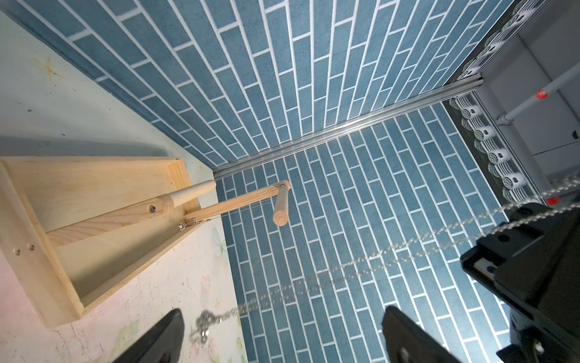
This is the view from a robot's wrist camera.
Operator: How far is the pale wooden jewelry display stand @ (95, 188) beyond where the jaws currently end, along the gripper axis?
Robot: 191 millimeters.
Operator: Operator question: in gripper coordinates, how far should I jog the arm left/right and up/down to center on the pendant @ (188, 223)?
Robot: 213 millimeters to the left and 172 millimeters down.
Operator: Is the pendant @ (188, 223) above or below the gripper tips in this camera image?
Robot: Above.
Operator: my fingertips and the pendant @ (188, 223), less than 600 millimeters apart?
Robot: Yes.
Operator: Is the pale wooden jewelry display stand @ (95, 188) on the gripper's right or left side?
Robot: Left.
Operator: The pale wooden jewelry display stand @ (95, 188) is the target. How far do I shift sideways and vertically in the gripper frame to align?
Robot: 259 millimeters to the left and 30 millimeters down.
